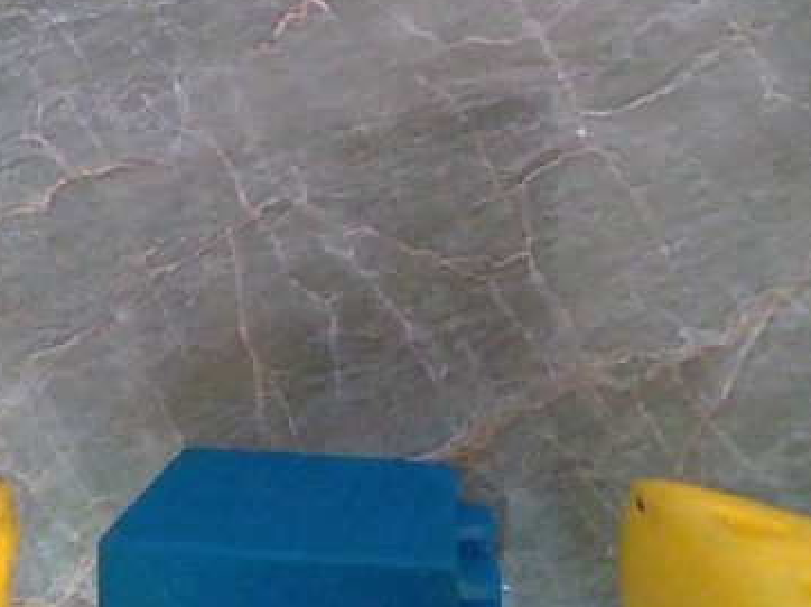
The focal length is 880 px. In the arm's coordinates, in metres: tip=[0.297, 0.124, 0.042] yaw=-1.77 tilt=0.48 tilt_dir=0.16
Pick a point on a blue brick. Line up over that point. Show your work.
Blue brick: pixel (285, 594)
Spot straight below the gripper: (322, 517)
Error right in the image: about -0.003 m
Error up in the image: about -0.007 m
Image right, in the arm's axes = (cos(yaw), sin(yaw)) = (cos(-1.77), sin(-1.77)) = (-0.198, -0.980)
Image up, in the arm's axes = (-sin(yaw), cos(yaw)) = (0.980, -0.198)
Move = error right * image right + error up * image up = -0.003 * (-0.198, -0.980) + (-0.007) * (0.980, -0.198) = (-0.006, 0.004) m
New position = tip + move = (0.297, 0.124) + (-0.006, 0.004) = (0.291, 0.128) m
Distance to move = sqrt((-0.006)^2 + 0.004^2) = 0.007 m
Lined up to begin with (within 0.02 m)? 0.007 < 0.02, so yes
